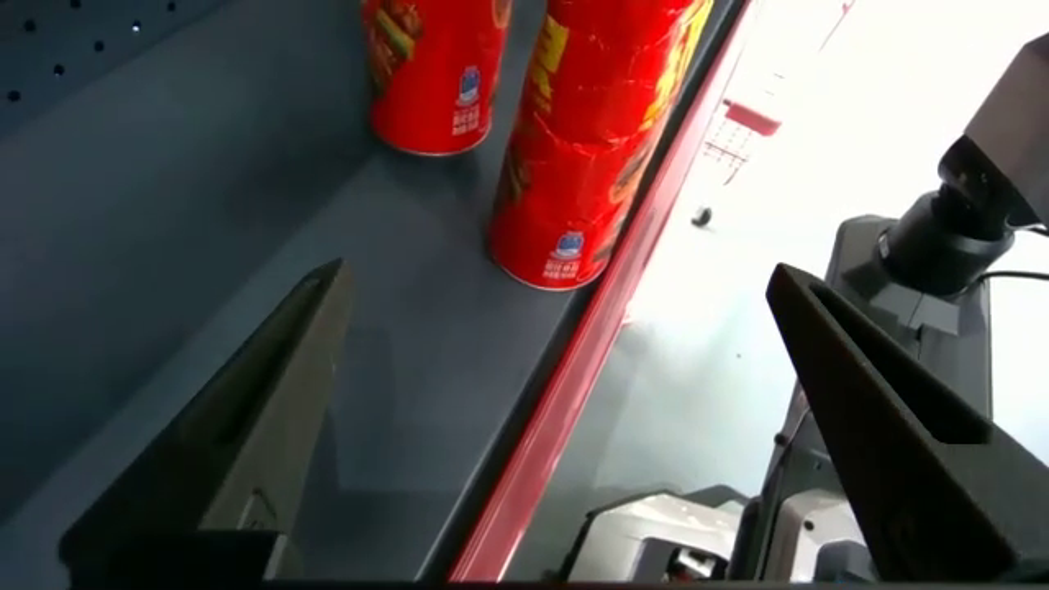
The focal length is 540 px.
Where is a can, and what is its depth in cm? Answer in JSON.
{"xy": [435, 38], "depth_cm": 22.9}
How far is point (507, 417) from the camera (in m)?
0.23
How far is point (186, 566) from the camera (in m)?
0.06
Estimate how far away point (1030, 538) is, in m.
0.07
